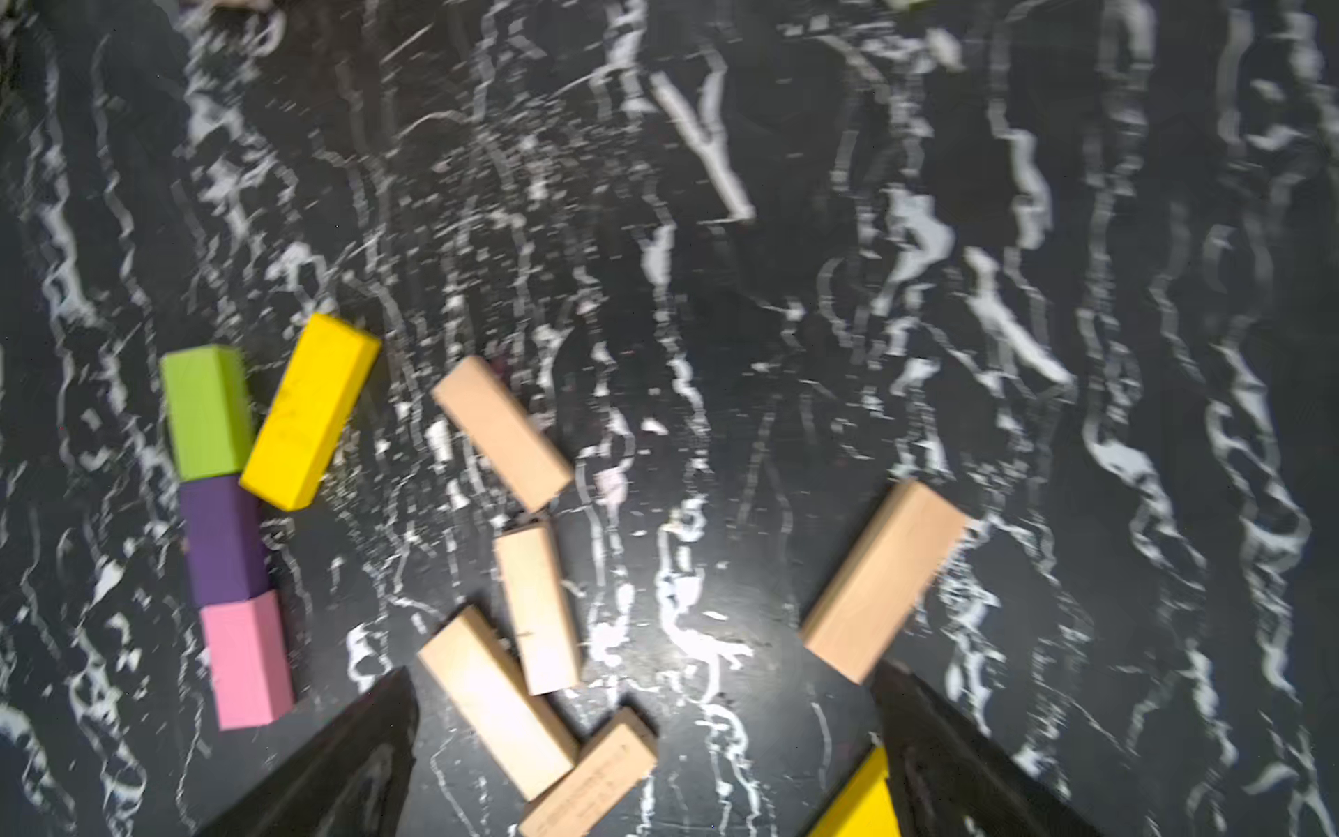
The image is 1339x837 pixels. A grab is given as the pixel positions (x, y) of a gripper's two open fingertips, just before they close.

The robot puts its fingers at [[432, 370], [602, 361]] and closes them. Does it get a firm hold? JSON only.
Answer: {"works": false, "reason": "slips"}

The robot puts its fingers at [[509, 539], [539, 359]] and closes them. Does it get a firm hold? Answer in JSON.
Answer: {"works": false, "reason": "blocked"}

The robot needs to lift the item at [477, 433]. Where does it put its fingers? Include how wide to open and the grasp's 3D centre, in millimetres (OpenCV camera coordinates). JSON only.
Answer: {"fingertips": [[476, 465], [546, 398]], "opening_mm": 49, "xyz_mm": [-71, 4, 240]}

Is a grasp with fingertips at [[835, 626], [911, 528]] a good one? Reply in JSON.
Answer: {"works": false, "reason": "too_narrow"}

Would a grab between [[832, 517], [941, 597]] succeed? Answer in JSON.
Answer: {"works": true}

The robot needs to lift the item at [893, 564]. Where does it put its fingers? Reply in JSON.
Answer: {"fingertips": [[830, 541], [922, 607]]}

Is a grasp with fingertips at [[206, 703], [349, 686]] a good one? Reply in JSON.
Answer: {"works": false, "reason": "off_balance"}

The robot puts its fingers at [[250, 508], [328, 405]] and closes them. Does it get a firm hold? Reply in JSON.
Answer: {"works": false, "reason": "too_narrow"}

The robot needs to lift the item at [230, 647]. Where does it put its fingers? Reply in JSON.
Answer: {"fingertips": [[269, 391], [307, 524]]}

